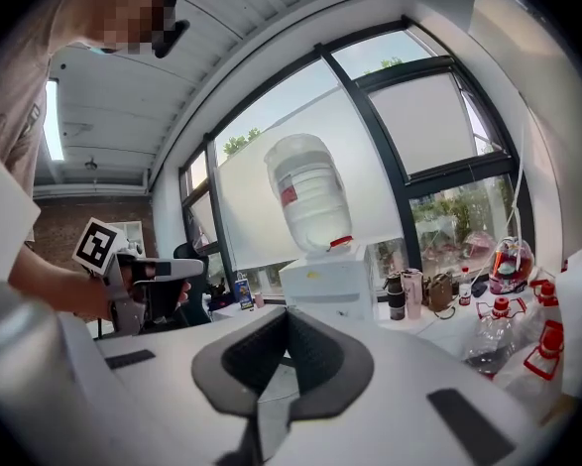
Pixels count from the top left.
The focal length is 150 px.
<question>Give me the depth of the dispenser located at column 326, row 280. Measure in centimetres.</question>
<answer>43.4cm</answer>
<question>Estimate depth: point column 198, row 153. Measure in centimetres.</question>
<answer>182.9cm</answer>
<question>the depth at point column 265, row 97? Measure in centimetres.</question>
<answer>122.8cm</answer>
<question>If I'm looking through this camera, how far away is point column 421, row 250? Measure in centimetres.</question>
<answer>79.2cm</answer>
<question>Compare point column 329, row 273 with point column 413, row 140: which one is closer to the camera?</question>
<answer>point column 329, row 273</answer>
